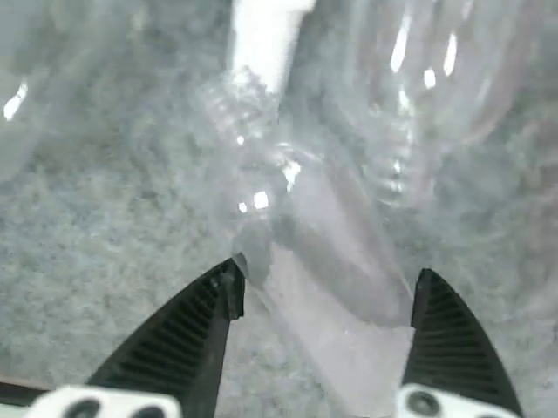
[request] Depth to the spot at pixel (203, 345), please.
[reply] 3.8 inches
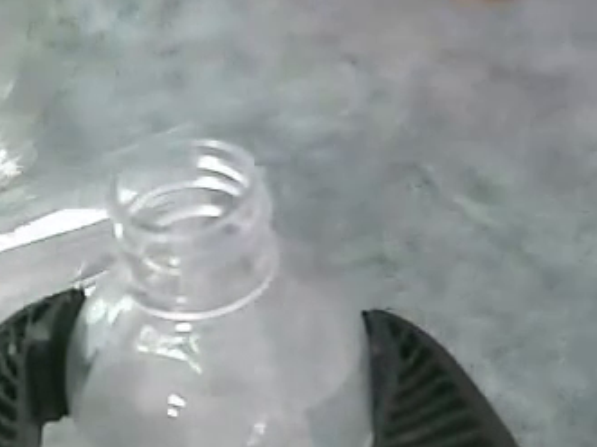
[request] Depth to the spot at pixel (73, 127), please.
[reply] 8.1 inches
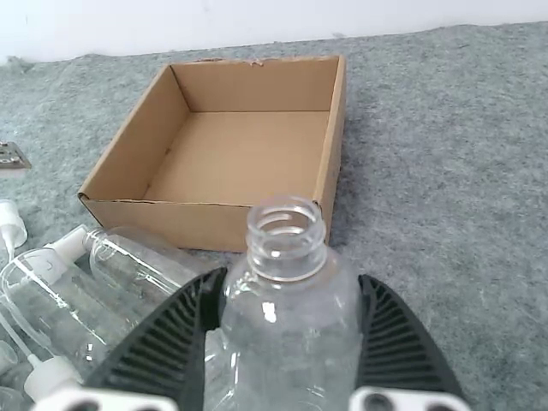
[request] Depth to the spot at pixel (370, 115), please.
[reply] 15.3 inches
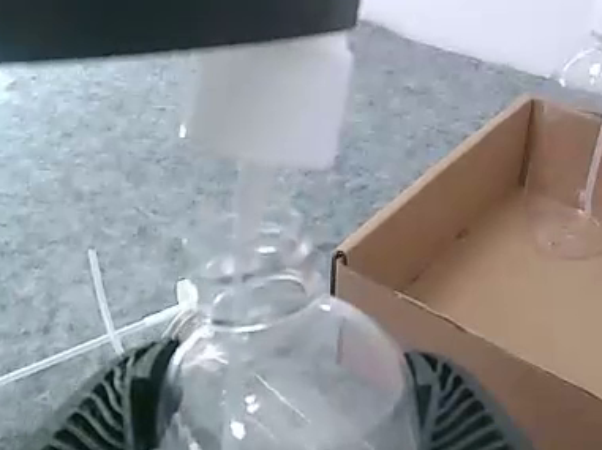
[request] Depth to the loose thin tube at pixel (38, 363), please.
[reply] 11.4 inches
